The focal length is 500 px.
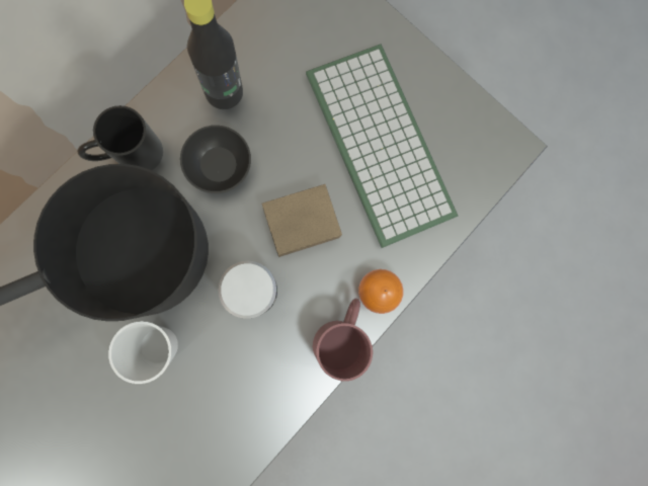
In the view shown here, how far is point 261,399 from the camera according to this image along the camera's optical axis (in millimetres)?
726

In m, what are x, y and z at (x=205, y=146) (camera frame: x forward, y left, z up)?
(0.754, 0.181, 0.147)

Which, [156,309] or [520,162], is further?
[520,162]

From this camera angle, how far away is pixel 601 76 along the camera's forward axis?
1699 mm

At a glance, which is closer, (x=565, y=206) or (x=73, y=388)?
(x=73, y=388)

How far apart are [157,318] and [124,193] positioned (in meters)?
0.192

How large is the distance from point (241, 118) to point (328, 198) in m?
0.192

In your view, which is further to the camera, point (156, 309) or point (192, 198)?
point (192, 198)

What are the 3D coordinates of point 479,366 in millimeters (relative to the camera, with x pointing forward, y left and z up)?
(1552, -486, -385)

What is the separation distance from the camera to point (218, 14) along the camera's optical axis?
3.969 feet

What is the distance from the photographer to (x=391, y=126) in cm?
77.2

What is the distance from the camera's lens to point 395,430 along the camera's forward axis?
4.952 ft

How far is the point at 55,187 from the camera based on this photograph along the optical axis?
738mm

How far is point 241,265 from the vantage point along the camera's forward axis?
637 mm

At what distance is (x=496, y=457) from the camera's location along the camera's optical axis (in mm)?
1523

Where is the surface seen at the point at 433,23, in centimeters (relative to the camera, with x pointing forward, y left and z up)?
(167.4, -37.1, 73.9)

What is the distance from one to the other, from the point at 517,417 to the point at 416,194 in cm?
109.6

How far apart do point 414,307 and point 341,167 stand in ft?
2.897

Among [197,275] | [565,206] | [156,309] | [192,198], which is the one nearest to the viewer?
[156,309]

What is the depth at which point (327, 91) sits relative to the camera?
77.1 centimetres

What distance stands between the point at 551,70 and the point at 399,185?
1240 mm

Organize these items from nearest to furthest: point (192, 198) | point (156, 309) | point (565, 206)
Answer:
1. point (156, 309)
2. point (192, 198)
3. point (565, 206)

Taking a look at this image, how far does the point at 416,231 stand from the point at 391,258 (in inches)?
2.24
